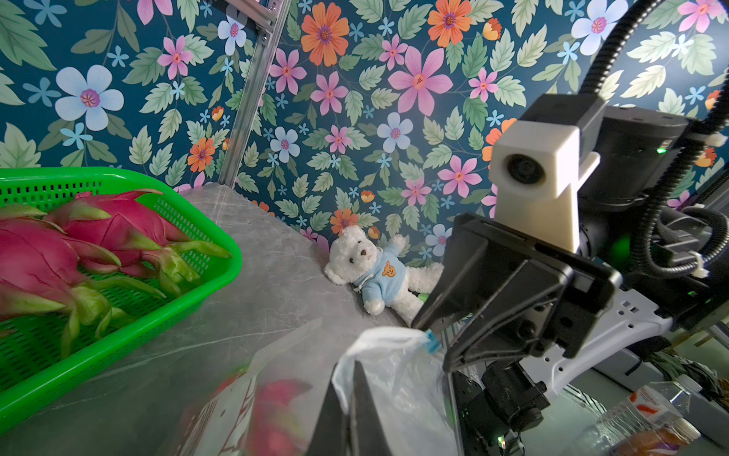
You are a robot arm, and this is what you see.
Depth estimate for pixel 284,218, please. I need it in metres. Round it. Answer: 0.79 metres.
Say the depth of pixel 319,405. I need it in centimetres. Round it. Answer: 36 centimetres.
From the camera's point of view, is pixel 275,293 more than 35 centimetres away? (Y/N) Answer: Y.
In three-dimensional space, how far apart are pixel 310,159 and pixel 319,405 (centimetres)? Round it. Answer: 55 centimetres.
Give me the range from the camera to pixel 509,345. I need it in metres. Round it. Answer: 0.16 metres.
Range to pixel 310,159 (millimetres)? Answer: 715 millimetres.
